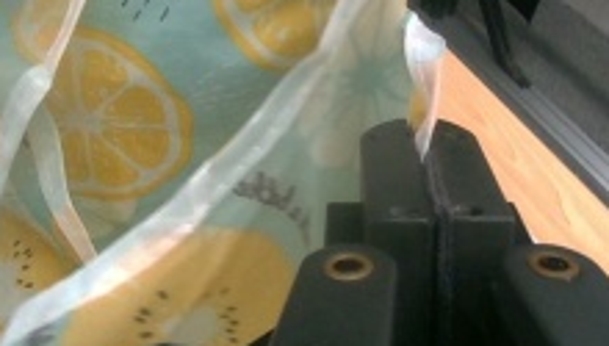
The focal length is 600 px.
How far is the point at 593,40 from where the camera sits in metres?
1.664

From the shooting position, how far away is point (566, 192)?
566 millimetres

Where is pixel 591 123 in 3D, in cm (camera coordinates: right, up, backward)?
(73.0, 12.6, -146.7)

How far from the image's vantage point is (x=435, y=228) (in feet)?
0.262

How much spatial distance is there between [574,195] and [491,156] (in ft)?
0.287

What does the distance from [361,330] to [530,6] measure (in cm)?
156.5

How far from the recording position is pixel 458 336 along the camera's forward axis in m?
0.079

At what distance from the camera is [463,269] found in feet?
0.258

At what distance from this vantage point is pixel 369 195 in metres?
0.086

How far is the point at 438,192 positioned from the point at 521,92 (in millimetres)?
1560

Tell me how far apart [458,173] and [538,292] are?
0.029 m

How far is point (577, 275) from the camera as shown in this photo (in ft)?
0.220

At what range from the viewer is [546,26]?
170.7 cm

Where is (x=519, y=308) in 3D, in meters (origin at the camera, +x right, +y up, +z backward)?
(0.023, -0.015, -0.065)

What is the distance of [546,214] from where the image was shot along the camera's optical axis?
1.803 ft

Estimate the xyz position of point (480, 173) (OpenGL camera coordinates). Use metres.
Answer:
(0.027, 0.000, -0.089)
